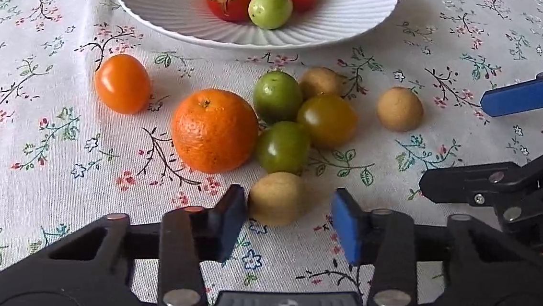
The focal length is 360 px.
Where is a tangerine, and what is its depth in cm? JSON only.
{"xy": [214, 127], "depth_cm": 15.2}
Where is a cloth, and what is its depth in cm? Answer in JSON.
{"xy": [20, 155], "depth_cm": 16.1}
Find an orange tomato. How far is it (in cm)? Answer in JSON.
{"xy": [121, 81], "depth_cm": 17.8}
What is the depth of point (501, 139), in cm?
20.9
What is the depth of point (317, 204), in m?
0.167
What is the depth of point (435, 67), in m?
0.249
